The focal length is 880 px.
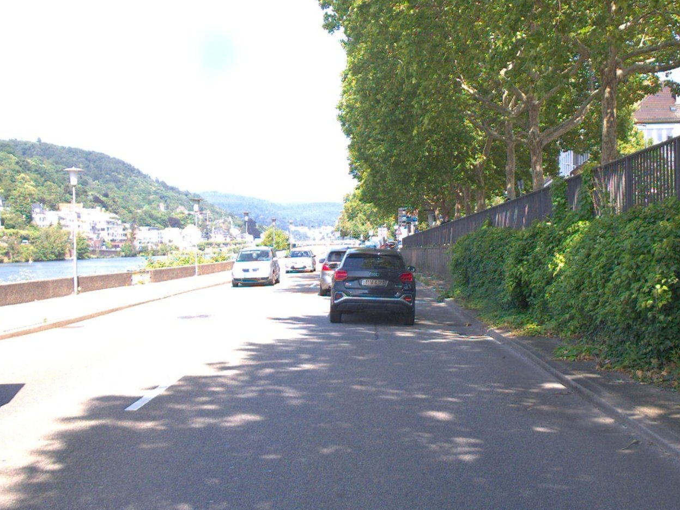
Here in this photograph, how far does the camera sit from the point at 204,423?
7908 millimetres

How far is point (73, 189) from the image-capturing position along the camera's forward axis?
29379 millimetres

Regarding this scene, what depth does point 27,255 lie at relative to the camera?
9.29m

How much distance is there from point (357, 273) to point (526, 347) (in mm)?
5550

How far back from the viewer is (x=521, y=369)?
11.4m

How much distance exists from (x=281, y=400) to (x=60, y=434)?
93.2 inches

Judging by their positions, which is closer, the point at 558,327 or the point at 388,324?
the point at 558,327

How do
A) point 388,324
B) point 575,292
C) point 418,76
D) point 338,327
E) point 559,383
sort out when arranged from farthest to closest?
point 418,76 > point 388,324 > point 338,327 > point 575,292 > point 559,383

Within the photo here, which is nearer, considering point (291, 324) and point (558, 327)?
point (558, 327)

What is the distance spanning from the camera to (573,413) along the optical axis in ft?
27.6

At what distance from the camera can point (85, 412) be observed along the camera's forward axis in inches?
334

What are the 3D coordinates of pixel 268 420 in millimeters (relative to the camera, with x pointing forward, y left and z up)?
(8035, 643, -1433)

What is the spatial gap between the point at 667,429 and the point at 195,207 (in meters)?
44.8

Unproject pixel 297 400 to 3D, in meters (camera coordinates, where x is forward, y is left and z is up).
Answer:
(9.14, 0.44, -1.43)

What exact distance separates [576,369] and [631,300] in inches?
45.6

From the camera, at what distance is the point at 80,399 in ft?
30.2

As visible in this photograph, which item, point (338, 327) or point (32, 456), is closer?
point (32, 456)

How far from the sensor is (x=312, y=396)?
367 inches

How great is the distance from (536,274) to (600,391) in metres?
6.25

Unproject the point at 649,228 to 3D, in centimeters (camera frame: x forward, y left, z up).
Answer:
(978, -349, 29)

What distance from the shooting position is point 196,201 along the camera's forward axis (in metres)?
50.2

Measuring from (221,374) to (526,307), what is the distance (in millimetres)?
8311

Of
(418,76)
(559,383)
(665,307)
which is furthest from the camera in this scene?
(418,76)
